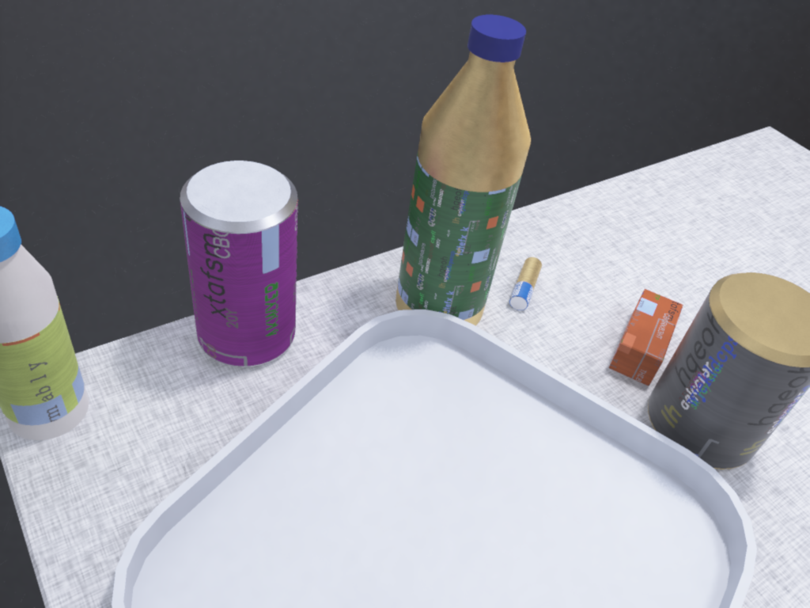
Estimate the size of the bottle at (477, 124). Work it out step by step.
True size ≈ 19.4 cm
Edges: (439, 311), (500, 16)
Apparent size = sqrt((500 - 439)^2 + (311 - 16)^2) = 301 px
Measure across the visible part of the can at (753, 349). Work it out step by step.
True size ≈ 11.9 cm
Edges: (694, 453), (792, 283)
Apparent size = sqrt((792 - 694)^2 + (453 - 283)^2) = 196 px
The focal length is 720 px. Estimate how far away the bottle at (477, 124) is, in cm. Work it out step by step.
Depth = focal length * true size / apparent size = 720 * 19.4 / 301 = 46.4 cm
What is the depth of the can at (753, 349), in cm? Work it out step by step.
Depth = focal length * true size / apparent size = 720 * 11.9 / 196 = 43.7 cm
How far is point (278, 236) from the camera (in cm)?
40.9
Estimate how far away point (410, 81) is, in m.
2.747
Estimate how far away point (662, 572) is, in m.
0.406
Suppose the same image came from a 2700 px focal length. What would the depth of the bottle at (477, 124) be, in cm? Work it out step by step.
Depth = focal length * true size / apparent size = 2700 * 19.4 / 301 = 174.0 cm
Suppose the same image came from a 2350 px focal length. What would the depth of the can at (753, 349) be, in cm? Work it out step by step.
Depth = focal length * true size / apparent size = 2350 * 11.9 / 196 = 142.7 cm
